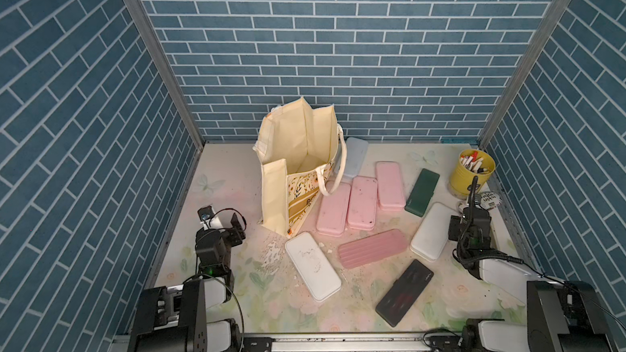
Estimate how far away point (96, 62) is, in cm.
71.7
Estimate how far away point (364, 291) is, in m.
0.857
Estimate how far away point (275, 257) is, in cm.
92.0
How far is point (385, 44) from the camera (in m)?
0.947
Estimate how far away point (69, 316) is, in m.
0.639
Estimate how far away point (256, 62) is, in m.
0.993
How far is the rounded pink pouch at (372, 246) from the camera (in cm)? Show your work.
Physical span ≈ 22.9 cm
Opposite edges: (339, 258), (405, 235)
Span in the image = √((405 - 339)² + (258 - 235)²) = 70 px
Focal length ≈ 300 px
Depth = focal length × physical span / span in the image = 300 × 22.9 / 70 = 98.1 cm
